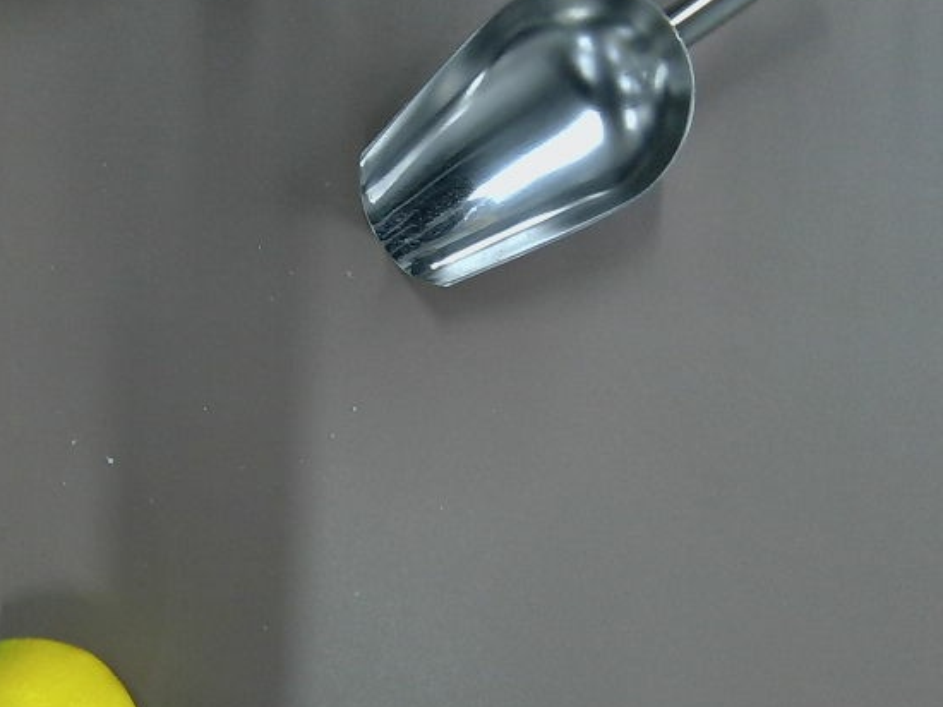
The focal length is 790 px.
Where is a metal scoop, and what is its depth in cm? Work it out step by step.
Location: (552, 119)
Endpoints: (511, 4), (669, 162)
Size in pixels = √((669 - 511)² + (162 - 4)²) = 223 px
Real size ≈ 9.3 cm
Depth = focal length · real size / size in pixels = 790 · 9.3 / 223 = 32.9 cm
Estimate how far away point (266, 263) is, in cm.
37.5
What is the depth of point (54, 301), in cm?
37.8
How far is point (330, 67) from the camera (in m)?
0.37
